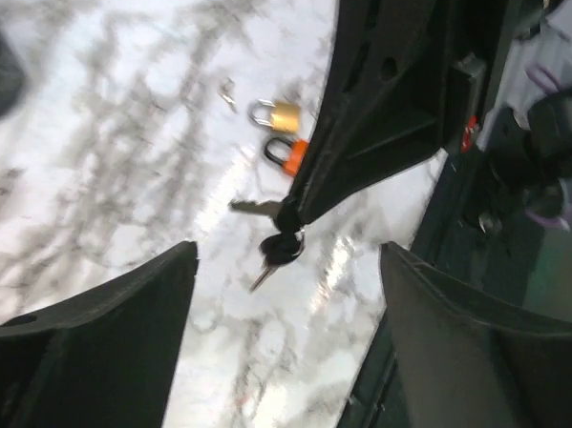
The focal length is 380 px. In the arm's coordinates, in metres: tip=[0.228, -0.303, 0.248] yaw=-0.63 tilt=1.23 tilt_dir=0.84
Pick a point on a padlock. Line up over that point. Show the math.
Padlock: at (285, 113)
Spot straight below the gripper: (233, 301)
Error right in the picture ~ 0.044 m
Error up in the picture ~ 0.205 m
Picture right, in the arm's axes = (cos(yaw), sin(yaw)) = (cos(-0.63), sin(-0.63)) = (0.808, -0.589)
Picture up, in the arm's axes = (-sin(yaw), cos(yaw)) = (0.589, 0.808)
Move = error right * picture right + error up * picture up = 0.044 * (0.808, -0.589) + 0.205 * (0.589, 0.808) = (0.156, 0.140) m
Target = tip + move = (0.228, -0.303) + (0.156, 0.140) = (0.384, -0.163) m
Length of the move = sqrt(0.156**2 + 0.140**2) = 0.210 m
Lined up before the move (within 0.02 m)? 0.210 >= 0.02, so no
